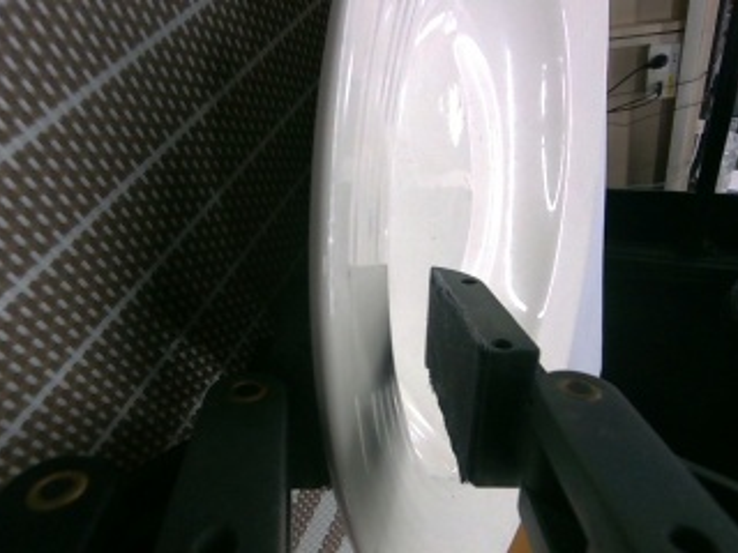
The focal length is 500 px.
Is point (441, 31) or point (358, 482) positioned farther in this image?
point (441, 31)

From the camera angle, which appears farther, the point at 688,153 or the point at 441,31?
the point at 688,153

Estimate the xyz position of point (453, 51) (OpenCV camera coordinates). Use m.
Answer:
(0.025, -0.067, 0.149)

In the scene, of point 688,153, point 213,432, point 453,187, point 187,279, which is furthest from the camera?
point 688,153

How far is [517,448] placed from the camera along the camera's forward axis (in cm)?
7.6

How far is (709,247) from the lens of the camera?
1.411 m

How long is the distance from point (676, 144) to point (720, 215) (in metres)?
0.425

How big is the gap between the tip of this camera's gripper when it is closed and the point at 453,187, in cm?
7.0

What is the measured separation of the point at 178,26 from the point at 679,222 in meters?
1.607

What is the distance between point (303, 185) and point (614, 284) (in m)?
1.513

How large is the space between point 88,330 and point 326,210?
0.040m

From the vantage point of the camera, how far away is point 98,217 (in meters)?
0.067

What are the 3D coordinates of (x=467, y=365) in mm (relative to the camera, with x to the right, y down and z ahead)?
(15, 14, 79)

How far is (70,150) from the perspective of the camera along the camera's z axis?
6.2 centimetres

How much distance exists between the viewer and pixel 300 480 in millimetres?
71

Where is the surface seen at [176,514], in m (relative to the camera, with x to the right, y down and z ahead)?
(-0.019, 0.023, 0.048)

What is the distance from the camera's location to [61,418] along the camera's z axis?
0.219 feet

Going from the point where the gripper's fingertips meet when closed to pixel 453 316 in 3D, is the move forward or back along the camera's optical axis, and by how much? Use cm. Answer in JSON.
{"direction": "back", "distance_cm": 2.6}

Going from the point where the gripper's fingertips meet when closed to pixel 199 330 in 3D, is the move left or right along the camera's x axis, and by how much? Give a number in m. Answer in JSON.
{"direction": "left", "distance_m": 0.033}

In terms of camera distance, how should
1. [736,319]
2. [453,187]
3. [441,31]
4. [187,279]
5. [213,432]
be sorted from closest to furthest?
[213,432] → [187,279] → [441,31] → [453,187] → [736,319]

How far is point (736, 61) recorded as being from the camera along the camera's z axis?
1.223 m

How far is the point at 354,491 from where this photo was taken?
62 mm

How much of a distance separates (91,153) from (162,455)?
4.6 cm

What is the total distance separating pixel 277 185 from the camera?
0.100 m

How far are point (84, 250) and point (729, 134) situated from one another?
166.2cm

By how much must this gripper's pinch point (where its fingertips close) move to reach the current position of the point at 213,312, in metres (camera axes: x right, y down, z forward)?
(-0.031, -0.001, -0.025)

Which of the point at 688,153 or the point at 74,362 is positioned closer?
the point at 74,362
